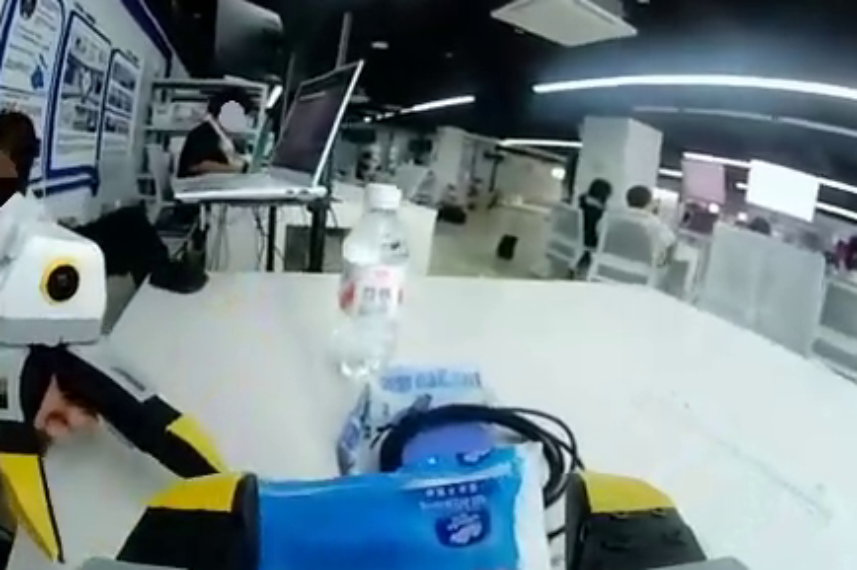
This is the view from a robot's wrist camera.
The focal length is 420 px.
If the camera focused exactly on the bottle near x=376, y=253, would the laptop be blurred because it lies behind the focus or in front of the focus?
Behind the focus
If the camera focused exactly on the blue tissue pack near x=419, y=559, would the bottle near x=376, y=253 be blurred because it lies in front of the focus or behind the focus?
Behind the focus
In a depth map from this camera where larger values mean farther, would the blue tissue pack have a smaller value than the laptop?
Yes
